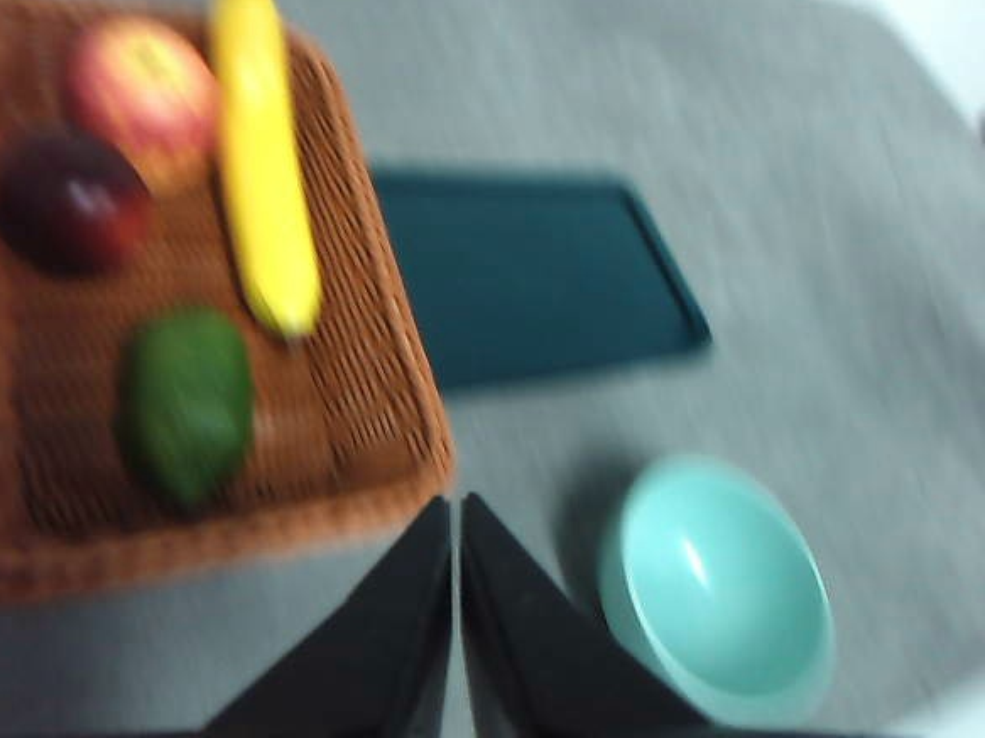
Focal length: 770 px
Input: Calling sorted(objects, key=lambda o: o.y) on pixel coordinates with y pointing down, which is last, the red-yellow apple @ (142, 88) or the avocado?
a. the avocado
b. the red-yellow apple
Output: a
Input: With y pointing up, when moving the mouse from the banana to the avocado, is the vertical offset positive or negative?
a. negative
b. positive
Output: a
